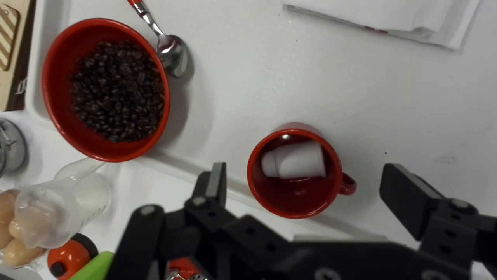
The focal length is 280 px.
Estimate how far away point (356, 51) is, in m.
0.316
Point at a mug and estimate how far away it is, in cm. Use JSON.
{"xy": [299, 198], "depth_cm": 33.2}
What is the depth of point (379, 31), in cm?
30.7
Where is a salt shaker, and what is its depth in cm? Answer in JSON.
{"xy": [298, 160], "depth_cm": 31.8}
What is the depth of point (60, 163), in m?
0.433
